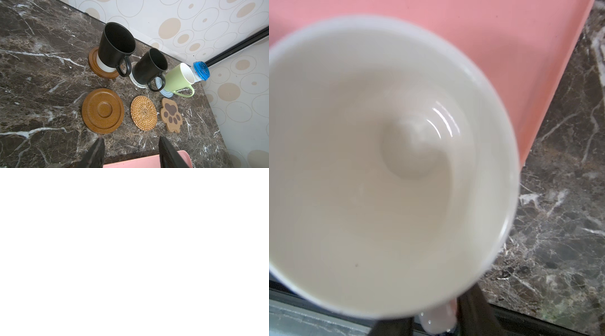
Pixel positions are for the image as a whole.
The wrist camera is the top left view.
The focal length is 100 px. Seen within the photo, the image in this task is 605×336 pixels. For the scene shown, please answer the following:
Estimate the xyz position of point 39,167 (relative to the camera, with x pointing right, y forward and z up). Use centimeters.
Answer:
(-16.2, 17.0, -13.3)

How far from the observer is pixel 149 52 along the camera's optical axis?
0.334 m

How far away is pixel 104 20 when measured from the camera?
1.436 feet

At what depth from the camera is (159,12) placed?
0.439 metres

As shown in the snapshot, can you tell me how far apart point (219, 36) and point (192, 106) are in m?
0.389

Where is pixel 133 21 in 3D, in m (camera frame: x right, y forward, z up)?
(-0.004, 0.460, 0.257)

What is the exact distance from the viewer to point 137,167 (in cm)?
25.6

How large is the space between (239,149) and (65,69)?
86.5cm

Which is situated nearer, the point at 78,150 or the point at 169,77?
the point at 78,150

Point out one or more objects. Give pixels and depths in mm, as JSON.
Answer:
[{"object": "rattan coaster", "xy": [143, 112], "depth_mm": 333}, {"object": "brown ringed coaster", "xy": [102, 110], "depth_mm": 261}, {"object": "paw coaster", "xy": [171, 115], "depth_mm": 398}]

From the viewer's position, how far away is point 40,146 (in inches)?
7.10

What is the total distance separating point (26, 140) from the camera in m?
0.174

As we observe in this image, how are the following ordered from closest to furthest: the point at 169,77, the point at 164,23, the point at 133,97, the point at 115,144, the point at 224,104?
the point at 115,144
the point at 133,97
the point at 169,77
the point at 164,23
the point at 224,104

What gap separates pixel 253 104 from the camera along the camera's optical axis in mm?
550

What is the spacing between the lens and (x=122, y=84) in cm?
33.8

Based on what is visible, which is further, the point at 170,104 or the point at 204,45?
the point at 204,45

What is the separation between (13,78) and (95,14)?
1.128ft

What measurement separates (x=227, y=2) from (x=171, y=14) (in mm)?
219
